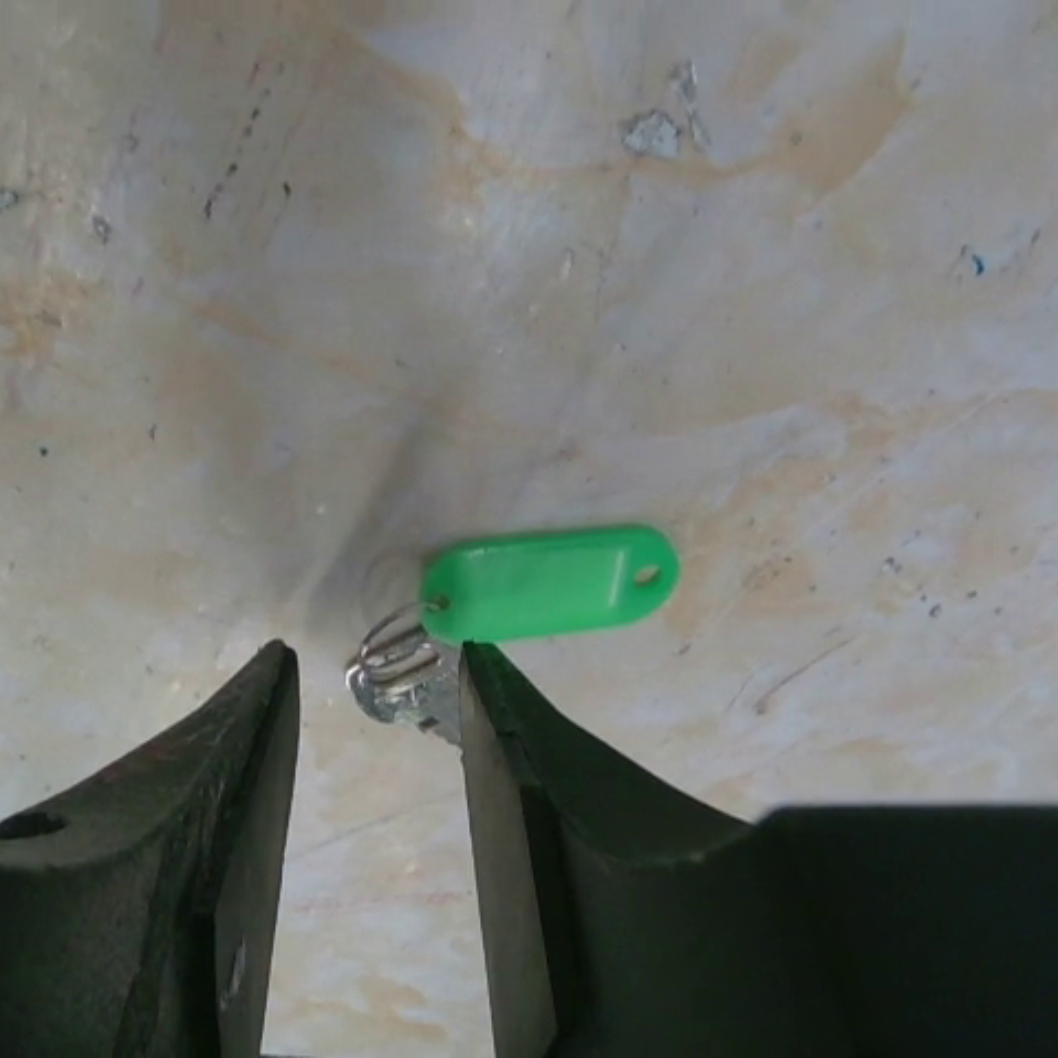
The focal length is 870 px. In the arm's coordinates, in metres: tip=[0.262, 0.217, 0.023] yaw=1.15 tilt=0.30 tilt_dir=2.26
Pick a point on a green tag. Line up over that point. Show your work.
Green tag: pixel (530, 585)
Spot straight below the gripper: (375, 611)
Offset right in the image ≈ 0.028 m
Offset up in the image ≈ 0.006 m
Image right, in the arm's axes = (cos(yaw), sin(yaw)) = (cos(1.15), sin(1.15)) = (0.408, 0.913)
Image up, in the arm's axes = (-sin(yaw), cos(yaw)) = (-0.913, 0.408)
Move = offset right × image right + offset up × image up = 0.028 × (0.408, 0.913) + 0.006 × (-0.913, 0.408) = (0.006, 0.028) m
Goal = tip + move = (0.262, 0.217) + (0.006, 0.028) = (0.268, 0.245) m
Distance to move = √(0.006² + 0.028²) = 0.029 m
Lined up to begin with (within 0.02 m)? 0.029 ≥ 0.02, so no
